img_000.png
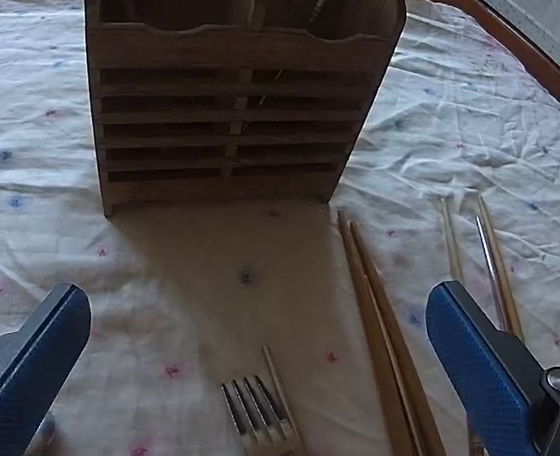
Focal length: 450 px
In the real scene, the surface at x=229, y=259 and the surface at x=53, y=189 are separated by 11 cm, point to point.
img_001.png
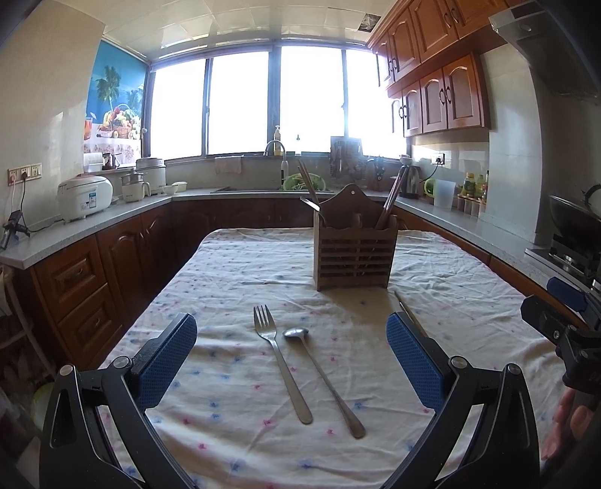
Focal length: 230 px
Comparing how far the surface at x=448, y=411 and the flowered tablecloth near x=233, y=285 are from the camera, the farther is the flowered tablecloth near x=233, y=285.
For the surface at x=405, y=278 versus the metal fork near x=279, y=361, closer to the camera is the metal fork near x=279, y=361.
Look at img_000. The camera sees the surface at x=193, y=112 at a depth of 20 cm.
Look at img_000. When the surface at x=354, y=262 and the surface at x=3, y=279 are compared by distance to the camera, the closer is the surface at x=3, y=279.
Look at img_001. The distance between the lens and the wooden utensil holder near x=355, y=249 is 39 cm.
